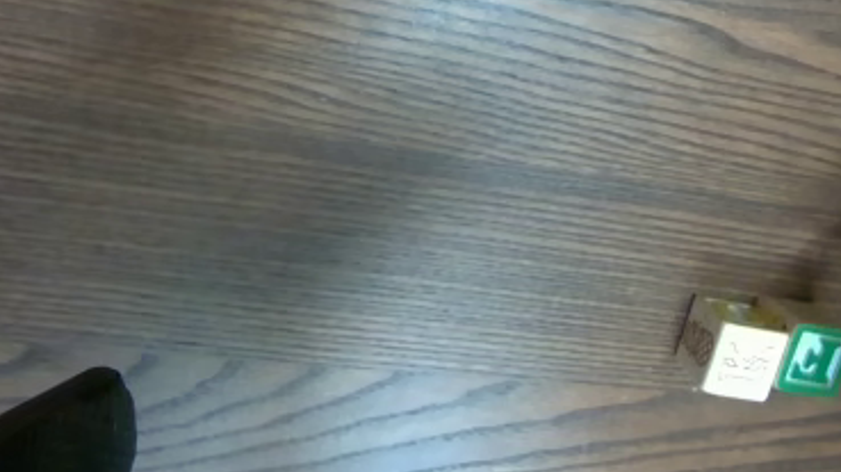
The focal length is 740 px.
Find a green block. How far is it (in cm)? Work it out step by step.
Location: (819, 361)
Endpoints: (804, 396), (827, 327)
Apparent span = sqrt((827 - 804)^2 + (396 - 327)^2) = 73 px
Real span: about 3.1 cm
Depth = focal length * real span / apparent span = 740 * 3.1 / 73 = 31.4 cm
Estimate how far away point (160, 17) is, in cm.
25.1
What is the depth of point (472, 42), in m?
0.274
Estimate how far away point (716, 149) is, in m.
0.304
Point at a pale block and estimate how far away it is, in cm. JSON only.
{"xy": [746, 361], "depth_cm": 29.4}
